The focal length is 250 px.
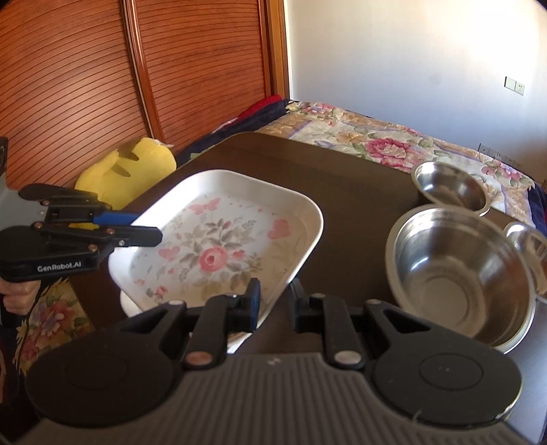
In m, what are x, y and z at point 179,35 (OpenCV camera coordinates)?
(-0.354, -0.697, 0.691)

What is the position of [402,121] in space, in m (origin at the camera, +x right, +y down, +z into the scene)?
(1.005, -0.812, 1.700)

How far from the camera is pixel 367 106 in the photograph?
1808 millimetres

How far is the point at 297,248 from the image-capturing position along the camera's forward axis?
0.542ft

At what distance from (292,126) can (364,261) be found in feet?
3.161

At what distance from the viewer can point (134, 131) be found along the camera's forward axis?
2.529 ft

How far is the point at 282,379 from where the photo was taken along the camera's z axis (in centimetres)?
4.9

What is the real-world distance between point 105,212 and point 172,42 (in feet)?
2.768

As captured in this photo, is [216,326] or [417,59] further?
[417,59]

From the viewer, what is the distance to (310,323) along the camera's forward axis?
9.3 cm

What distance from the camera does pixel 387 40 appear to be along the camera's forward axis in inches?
53.46

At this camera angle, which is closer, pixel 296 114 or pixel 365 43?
pixel 296 114

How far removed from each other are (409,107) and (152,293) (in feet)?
6.718

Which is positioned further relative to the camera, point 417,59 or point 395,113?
point 395,113

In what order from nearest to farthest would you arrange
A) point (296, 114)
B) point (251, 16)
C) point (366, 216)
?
1. point (366, 216)
2. point (251, 16)
3. point (296, 114)

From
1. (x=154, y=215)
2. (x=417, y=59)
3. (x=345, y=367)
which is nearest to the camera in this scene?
(x=345, y=367)

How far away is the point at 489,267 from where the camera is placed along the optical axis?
19.6cm

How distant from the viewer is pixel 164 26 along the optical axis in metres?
0.625

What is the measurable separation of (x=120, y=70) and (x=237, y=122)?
0.579 meters

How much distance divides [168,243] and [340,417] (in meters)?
0.175

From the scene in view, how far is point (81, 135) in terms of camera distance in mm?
602

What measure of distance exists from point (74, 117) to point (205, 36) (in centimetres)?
59.0

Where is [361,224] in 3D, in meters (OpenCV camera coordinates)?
(0.106, 0.001, 0.300)
